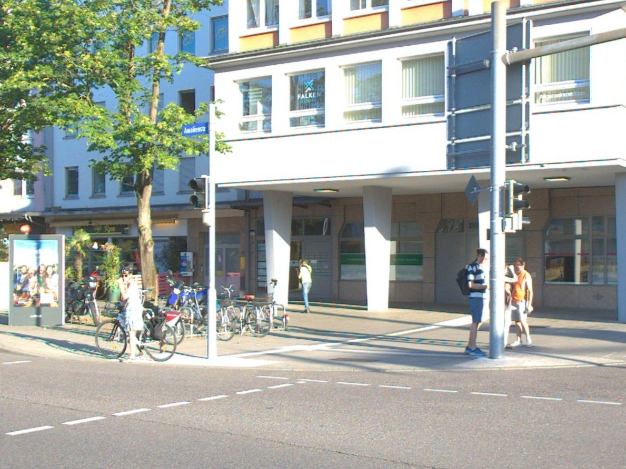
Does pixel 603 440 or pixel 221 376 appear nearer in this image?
pixel 603 440

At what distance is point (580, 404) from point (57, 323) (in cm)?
1655

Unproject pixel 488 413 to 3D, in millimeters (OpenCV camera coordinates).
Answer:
(1920, 1862, 9190)

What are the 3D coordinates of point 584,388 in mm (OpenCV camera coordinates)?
(3629, 1971, 11201)

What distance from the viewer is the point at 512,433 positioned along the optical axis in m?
7.97

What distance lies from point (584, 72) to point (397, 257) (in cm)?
1214

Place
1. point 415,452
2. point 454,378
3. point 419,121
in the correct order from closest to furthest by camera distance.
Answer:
point 415,452
point 454,378
point 419,121

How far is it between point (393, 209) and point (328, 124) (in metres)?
7.32

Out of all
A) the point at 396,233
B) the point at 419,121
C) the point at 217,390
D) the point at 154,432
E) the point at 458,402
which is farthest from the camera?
the point at 396,233

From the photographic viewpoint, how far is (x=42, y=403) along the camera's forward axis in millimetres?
10088

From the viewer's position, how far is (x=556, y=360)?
590 inches

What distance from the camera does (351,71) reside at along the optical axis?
26.6 meters

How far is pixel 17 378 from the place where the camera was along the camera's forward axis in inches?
495

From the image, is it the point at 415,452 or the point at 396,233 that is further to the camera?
the point at 396,233

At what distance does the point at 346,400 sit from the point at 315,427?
208 centimetres

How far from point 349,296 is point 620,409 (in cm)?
2478

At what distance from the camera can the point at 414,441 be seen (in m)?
7.62

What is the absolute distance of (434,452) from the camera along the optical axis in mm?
7197

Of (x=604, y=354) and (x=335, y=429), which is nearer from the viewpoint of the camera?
(x=335, y=429)

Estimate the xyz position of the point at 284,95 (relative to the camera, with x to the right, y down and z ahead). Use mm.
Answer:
(-911, -4276, 27664)

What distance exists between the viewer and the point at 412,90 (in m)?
25.4

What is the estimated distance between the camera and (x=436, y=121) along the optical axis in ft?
80.2

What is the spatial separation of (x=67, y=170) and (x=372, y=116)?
75.0 feet
